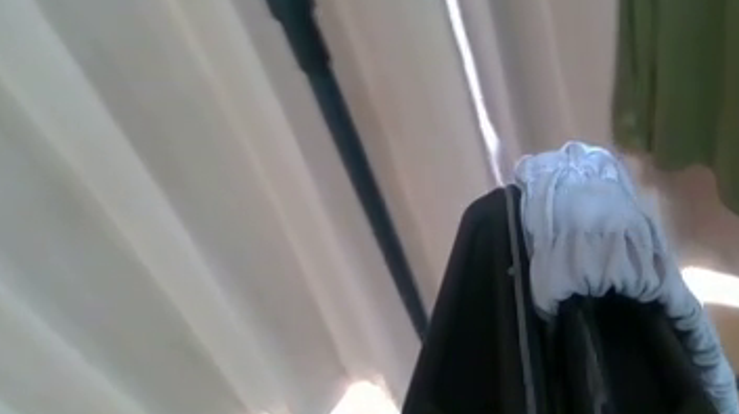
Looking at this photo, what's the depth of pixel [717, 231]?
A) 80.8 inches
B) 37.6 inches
B) 37.6 inches

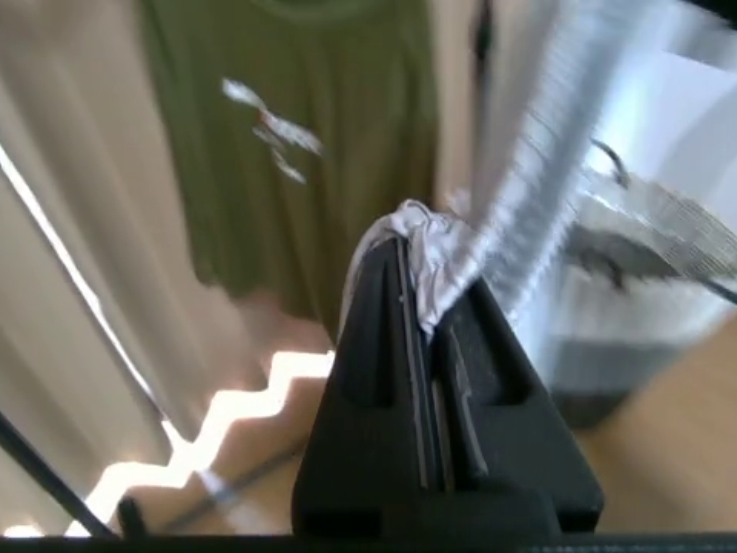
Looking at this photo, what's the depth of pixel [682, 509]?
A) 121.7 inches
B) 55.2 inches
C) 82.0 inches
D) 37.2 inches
D) 37.2 inches

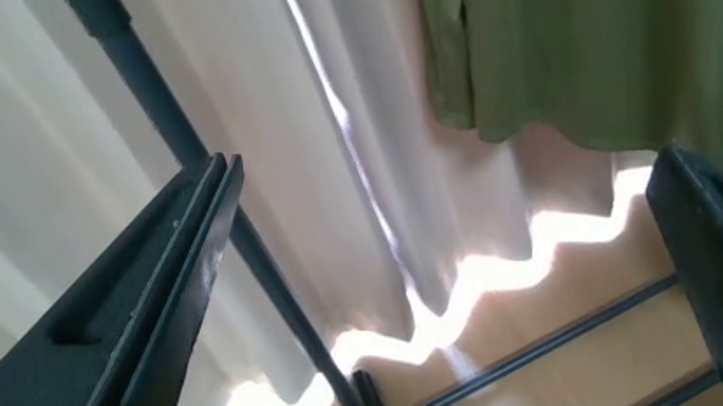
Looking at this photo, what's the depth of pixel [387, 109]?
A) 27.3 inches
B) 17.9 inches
A) 27.3 inches

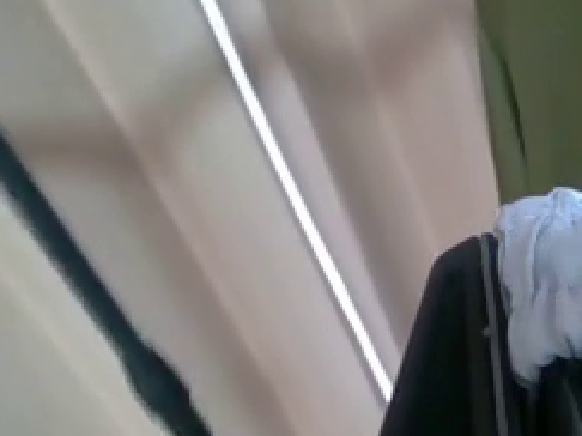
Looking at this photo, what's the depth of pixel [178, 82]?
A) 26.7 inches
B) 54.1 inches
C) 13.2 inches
A) 26.7 inches

